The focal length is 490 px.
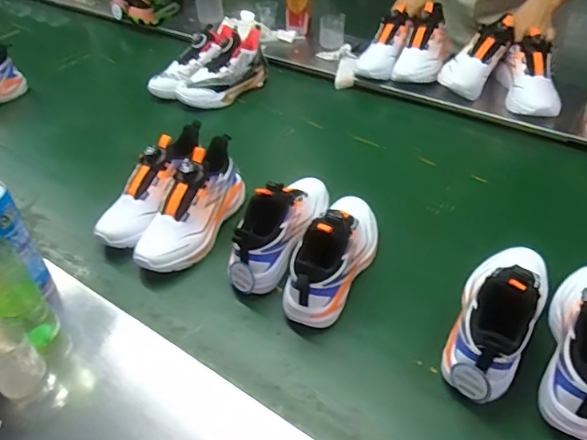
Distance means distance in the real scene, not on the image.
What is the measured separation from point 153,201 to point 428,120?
0.664 meters

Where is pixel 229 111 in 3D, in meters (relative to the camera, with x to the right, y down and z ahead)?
(-0.153, -0.256, 1.164)

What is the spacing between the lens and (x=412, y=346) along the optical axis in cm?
66.7

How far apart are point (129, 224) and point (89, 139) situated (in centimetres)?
44.8

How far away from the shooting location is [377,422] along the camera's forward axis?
58.7 centimetres

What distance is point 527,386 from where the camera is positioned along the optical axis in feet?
1.983

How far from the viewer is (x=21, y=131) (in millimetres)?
1171

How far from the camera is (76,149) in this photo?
3.670 feet

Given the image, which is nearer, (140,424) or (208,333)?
(140,424)

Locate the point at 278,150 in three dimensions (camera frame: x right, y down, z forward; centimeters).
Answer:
(-3.6, -16.0, 113.8)

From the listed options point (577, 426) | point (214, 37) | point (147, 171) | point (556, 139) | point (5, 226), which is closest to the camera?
point (577, 426)

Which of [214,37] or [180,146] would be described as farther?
[214,37]

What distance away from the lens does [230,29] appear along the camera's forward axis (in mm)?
1185

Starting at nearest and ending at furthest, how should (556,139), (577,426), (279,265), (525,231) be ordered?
(577,426) < (279,265) < (525,231) < (556,139)

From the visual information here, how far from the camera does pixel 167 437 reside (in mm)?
552

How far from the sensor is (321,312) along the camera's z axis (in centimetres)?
67.0

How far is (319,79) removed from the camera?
1236 millimetres

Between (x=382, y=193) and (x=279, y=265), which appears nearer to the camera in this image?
(x=279, y=265)

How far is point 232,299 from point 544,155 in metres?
0.729

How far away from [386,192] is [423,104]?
22.9cm

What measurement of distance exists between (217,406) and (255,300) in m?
0.186

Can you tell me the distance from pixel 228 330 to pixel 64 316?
0.794 feet

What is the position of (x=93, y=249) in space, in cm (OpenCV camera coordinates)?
(-35.5, 5.3, 84.9)
